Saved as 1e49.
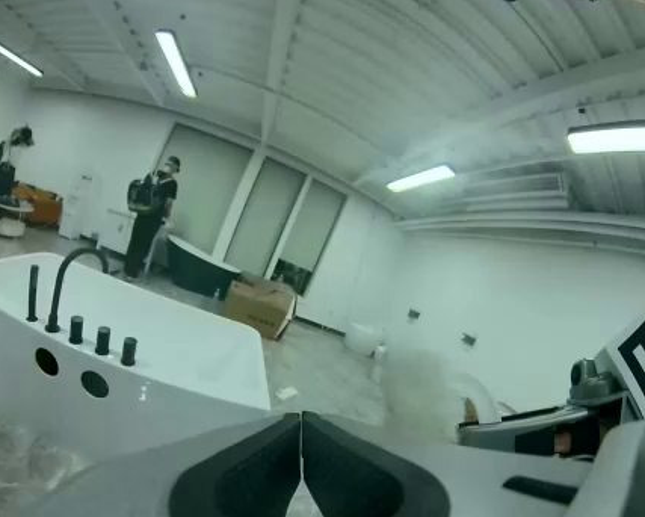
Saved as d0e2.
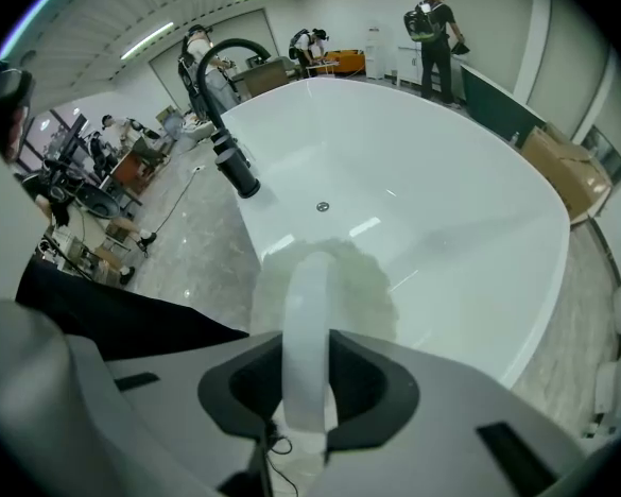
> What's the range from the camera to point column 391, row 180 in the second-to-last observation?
3.39 m
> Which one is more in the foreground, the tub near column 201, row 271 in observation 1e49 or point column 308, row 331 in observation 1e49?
the tub near column 201, row 271 in observation 1e49
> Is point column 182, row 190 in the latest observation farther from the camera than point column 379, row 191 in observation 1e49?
no
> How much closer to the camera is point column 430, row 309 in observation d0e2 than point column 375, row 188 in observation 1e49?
3.75 m
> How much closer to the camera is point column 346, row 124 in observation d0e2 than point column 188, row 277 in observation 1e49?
2.23 m
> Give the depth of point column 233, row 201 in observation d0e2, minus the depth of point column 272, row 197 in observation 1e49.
-2.92 m
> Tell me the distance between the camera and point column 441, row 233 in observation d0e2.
0.57 m
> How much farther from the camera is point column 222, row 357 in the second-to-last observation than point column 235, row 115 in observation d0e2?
0.39 m
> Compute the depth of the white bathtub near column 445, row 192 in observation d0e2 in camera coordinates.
0.49 m
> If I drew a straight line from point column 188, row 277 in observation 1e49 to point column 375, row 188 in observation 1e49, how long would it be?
3.51 m
